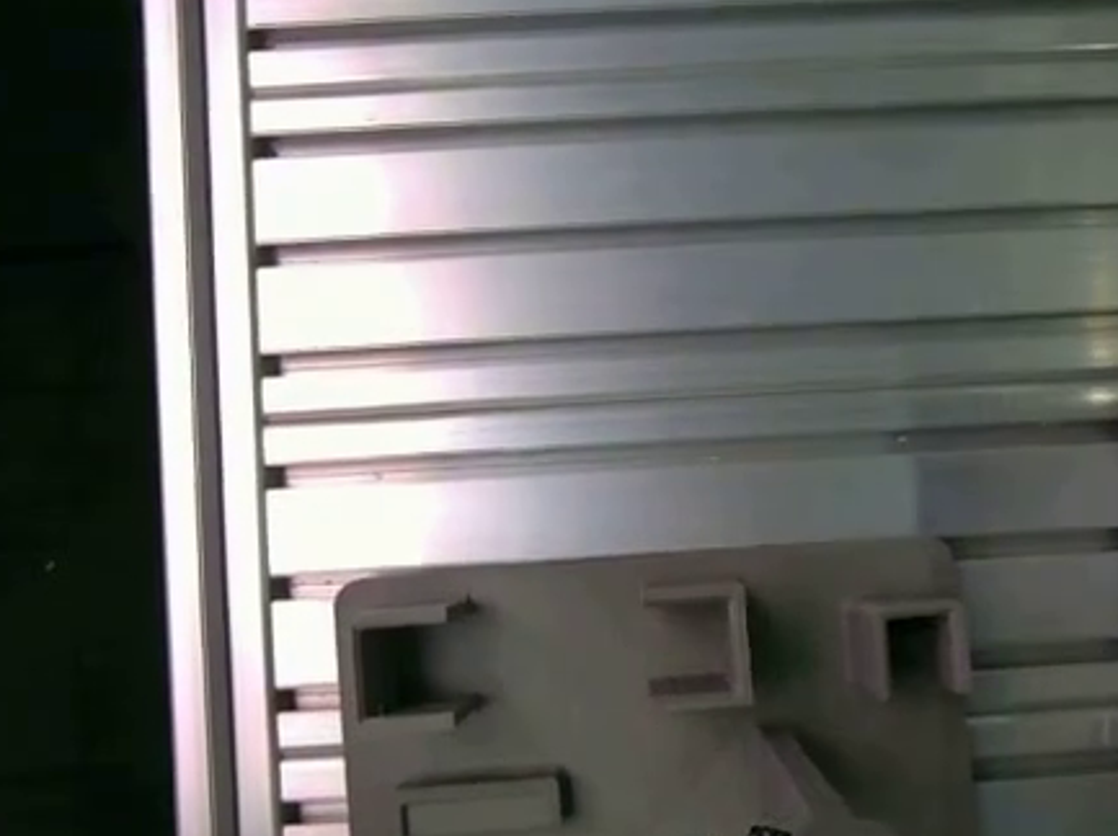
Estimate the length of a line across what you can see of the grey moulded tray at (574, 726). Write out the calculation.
Physical size: about 21.7 cm
Edges: (350, 802), (968, 765)
Apparent size = sqrt((968 - 350)^2 + (802 - 765)^2) = 619 px
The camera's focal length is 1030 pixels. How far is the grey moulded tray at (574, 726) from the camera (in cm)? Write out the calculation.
Distance from the camera = focal length * physical size / apparent size = 1030 * 21.7 / 619 = 36.1 cm
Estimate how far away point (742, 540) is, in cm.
36.5
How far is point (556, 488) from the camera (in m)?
0.365
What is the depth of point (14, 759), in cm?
116.4
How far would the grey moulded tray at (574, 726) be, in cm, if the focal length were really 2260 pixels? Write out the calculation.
Distance from the camera = focal length * physical size / apparent size = 2260 * 21.7 / 619 = 79.2 cm
